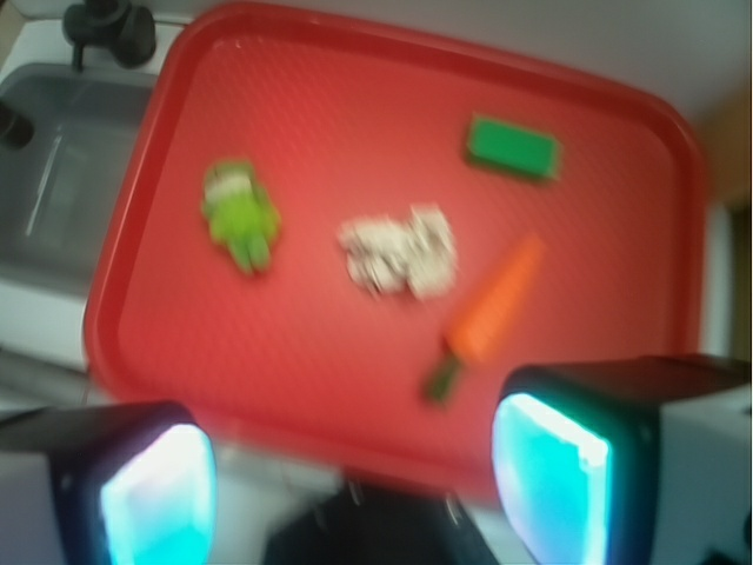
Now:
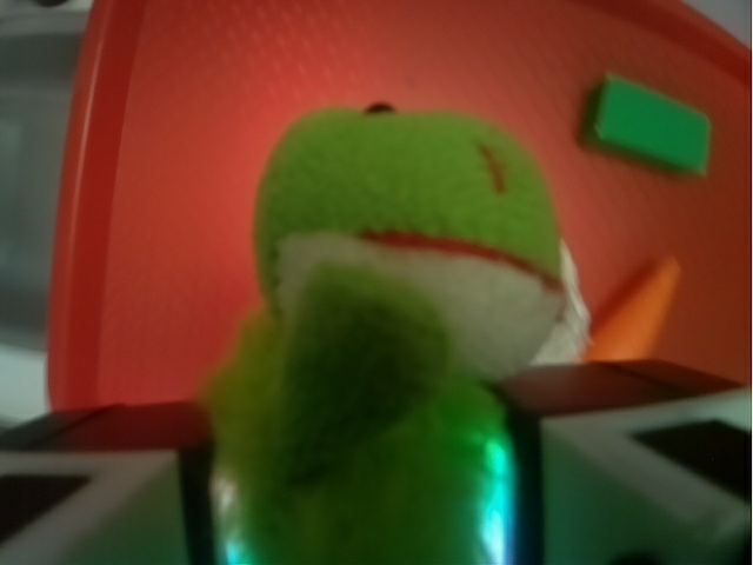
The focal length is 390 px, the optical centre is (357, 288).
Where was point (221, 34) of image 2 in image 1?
[235, 106]
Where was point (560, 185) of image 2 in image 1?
[451, 191]
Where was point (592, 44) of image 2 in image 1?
[469, 104]
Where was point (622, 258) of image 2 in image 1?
[502, 239]
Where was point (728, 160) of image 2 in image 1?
[584, 171]
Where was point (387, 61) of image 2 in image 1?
[335, 120]
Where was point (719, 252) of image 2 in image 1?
[584, 235]
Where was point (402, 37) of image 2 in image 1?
[345, 106]
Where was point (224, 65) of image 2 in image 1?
[235, 123]
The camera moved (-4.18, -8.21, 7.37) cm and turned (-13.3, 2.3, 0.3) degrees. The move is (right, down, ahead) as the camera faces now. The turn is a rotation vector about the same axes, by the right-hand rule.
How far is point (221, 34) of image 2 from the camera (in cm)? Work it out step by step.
Match in image 1: (235, 106)
Lens distortion: too large to triangulate
Depth by eye ~ 17.0 cm
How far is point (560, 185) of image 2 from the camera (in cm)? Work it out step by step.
Match in image 1: (451, 191)
Lens distortion: small
Corrected for the turn = (451, 191) rotated by (13.3, -2.3, -0.3) degrees = (441, 88)
Shift in x = 441 - 560 = -119 px
Pixels from centre = 441 - 357 = 84 px
Depth = (focal length * move right - pixels from centre * move ahead) / shift = (390 * (-4.18) - 84 * 7.37) / (-119) = (-1630.2 - 619.08) / (-119) = -2249.28 / (-119) = 18.9 cm
